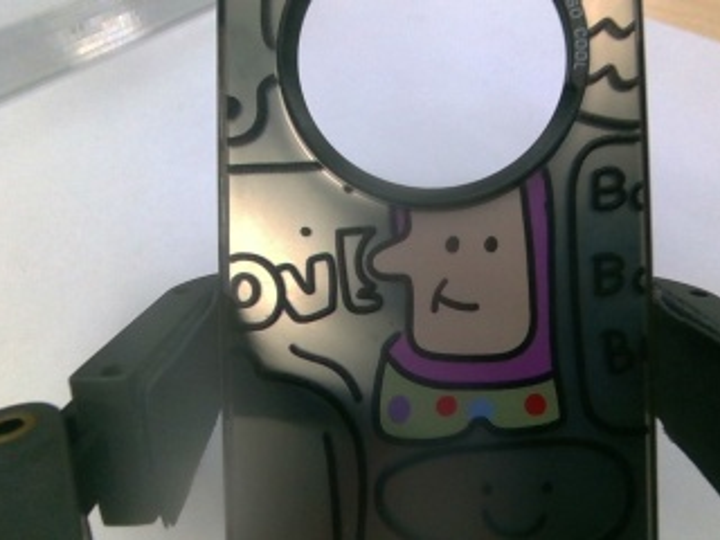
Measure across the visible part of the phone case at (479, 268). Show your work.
Actual span ~ 6.7 cm
Endpoints: (221, 272), (649, 267)
Apparent span = sqrt((649 - 221)**2 + (272 - 267)**2) = 428 px
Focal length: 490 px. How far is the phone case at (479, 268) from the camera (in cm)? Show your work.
Depth = focal length * actual span / apparent span = 490 * 6.7 / 428 = 7.7 cm
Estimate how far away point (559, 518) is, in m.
0.075
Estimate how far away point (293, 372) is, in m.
0.077
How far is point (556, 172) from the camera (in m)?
0.076
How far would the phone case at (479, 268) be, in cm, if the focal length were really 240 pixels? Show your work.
Depth = focal length * actual span / apparent span = 240 * 6.7 / 428 = 3.8 cm
